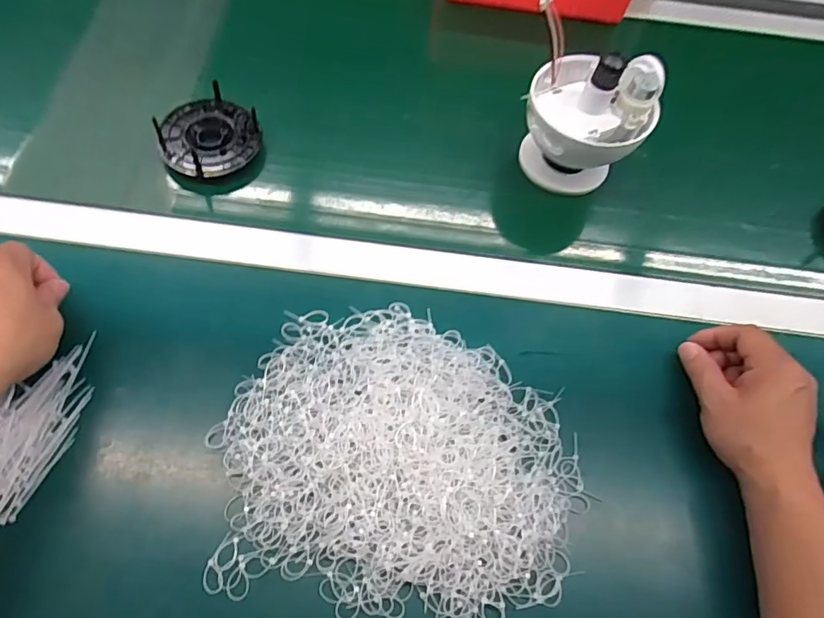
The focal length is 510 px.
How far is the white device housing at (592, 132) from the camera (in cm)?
49.7
